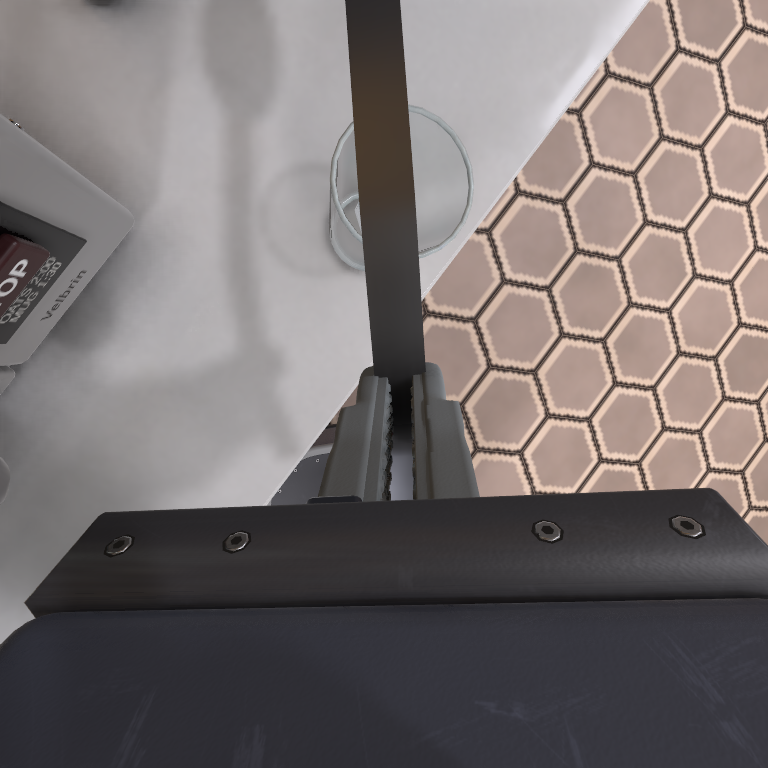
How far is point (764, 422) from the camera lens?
1472 mm

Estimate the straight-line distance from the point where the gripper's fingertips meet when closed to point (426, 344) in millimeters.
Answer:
1040

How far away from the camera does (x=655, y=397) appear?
53.90 inches

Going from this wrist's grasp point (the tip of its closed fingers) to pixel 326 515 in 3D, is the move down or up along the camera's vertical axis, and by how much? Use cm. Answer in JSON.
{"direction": "down", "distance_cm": 2.2}

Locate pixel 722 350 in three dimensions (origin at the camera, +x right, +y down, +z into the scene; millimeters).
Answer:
(1103, -109, 1401)

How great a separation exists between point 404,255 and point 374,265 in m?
0.010

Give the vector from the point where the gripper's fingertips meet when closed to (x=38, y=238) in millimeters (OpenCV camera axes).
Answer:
(-152, -62, 16)

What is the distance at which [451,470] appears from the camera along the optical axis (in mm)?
102

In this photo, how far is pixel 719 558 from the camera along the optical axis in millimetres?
60

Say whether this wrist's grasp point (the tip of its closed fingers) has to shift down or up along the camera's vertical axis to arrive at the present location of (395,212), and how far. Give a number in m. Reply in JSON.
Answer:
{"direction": "up", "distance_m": 0.057}

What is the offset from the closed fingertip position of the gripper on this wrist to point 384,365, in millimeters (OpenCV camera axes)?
(-7, -8, -14)

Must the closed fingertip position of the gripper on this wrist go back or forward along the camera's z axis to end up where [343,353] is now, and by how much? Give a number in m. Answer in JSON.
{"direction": "forward", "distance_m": 0.153}

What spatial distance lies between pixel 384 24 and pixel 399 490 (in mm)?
162

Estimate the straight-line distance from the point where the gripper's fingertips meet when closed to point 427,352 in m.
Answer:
1.042

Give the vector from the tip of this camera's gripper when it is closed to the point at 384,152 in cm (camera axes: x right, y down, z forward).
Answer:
(-0.7, -7.6, -2.5)

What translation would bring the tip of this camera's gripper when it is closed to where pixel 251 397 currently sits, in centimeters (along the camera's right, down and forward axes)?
(-10.2, 0.8, 14.3)

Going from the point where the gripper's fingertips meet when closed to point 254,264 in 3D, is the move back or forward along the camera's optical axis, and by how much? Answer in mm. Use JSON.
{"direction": "forward", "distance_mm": 133}

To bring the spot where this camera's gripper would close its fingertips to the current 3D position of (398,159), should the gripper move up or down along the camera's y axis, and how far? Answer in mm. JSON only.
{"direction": "up", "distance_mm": 74}

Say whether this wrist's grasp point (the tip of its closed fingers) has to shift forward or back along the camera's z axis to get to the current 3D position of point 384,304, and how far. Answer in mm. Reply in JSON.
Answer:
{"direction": "back", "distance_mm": 19}
